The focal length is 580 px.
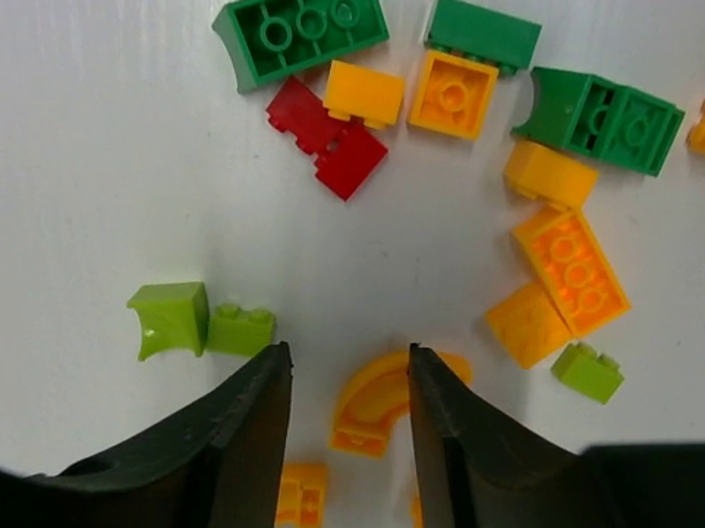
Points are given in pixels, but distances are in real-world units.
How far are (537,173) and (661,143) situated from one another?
0.031 metres

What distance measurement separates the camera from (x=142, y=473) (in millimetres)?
69

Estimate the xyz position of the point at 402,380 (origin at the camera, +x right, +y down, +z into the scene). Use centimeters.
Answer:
(1.3, 3.1, 15.2)

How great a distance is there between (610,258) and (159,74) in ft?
0.394

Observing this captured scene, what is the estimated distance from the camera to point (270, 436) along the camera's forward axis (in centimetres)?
11.5

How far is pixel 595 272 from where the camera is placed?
5.57 inches

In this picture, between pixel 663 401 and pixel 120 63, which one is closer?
pixel 120 63

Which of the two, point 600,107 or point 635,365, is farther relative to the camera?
point 635,365

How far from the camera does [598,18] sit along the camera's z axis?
5.15 inches

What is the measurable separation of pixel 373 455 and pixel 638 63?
0.120m

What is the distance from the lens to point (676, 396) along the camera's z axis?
16.0cm

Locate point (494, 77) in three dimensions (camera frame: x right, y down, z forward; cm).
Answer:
(3.1, -4.0, 12.5)

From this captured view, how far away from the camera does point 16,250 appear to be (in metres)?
0.146

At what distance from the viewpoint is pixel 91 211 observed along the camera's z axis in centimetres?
14.3

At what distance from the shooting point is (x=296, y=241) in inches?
5.74

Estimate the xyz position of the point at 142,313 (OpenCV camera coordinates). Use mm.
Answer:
(-51, 12, 140)

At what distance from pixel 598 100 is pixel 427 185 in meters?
0.043

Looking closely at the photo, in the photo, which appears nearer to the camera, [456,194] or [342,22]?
[342,22]

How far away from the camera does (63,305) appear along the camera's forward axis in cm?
15.0

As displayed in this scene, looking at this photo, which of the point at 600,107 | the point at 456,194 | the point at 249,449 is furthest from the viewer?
the point at 456,194

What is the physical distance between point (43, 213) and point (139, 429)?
0.208 feet

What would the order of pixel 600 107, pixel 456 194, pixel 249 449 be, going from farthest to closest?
1. pixel 456 194
2. pixel 600 107
3. pixel 249 449

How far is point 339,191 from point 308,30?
35mm
